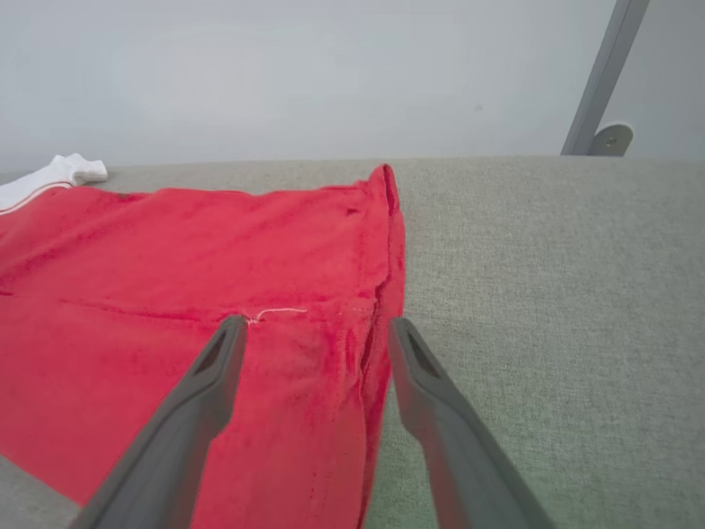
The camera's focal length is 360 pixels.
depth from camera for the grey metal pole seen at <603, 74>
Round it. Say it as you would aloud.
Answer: Forty-one centimetres
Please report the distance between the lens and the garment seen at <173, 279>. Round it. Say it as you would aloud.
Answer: Twenty-one centimetres
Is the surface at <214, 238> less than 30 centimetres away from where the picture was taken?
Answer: Yes
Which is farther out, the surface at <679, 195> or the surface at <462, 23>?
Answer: The surface at <462, 23>
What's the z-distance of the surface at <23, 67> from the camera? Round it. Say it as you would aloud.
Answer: Forty-two centimetres
